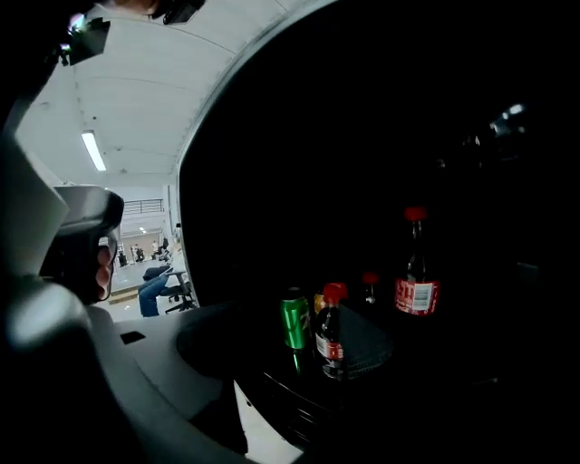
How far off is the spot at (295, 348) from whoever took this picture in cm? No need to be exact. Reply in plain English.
The depth of the spot at (295, 348) is 21 centimeters.
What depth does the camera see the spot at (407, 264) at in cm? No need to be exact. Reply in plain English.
The spot at (407, 264) appears at a camera distance of 13 centimeters.
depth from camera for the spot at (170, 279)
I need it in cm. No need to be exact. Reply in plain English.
The camera sees the spot at (170, 279) at a depth of 119 centimeters.
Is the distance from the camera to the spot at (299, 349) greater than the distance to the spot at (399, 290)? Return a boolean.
True
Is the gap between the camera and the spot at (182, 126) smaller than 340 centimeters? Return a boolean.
True
